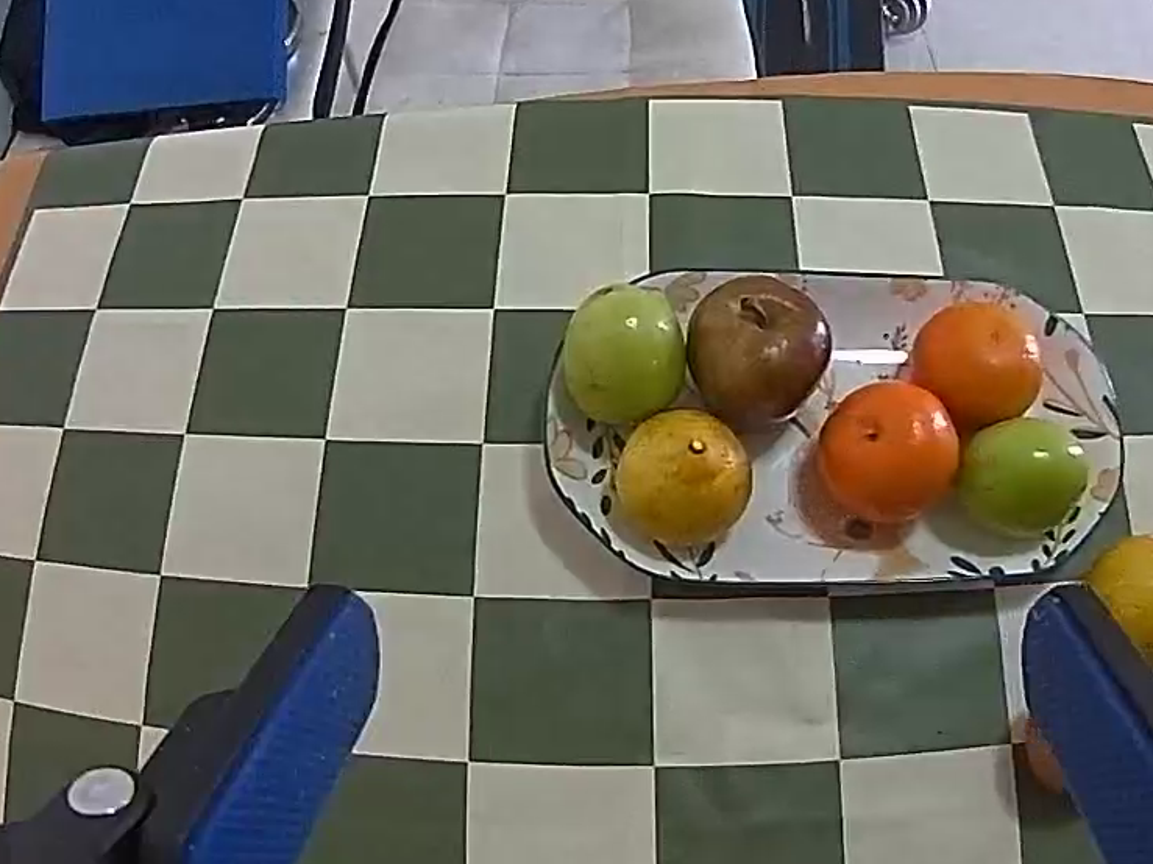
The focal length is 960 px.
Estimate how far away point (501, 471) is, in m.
0.441
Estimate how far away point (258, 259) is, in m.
0.493
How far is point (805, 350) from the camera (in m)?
0.414
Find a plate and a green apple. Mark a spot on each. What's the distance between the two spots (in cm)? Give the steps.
Plate: at (787, 541), depth ~ 42.0 cm
Green apple: at (623, 359), depth ~ 40.6 cm
Gap in the image plane ~ 10.9 cm
Depth gap = 42.0 - 40.6 = 1.4 cm
Total distance = sqrt(gap in the image plane**2 + depth gap**2) = sqrt(10.9**2 + 1.4**2) = 11.0 cm
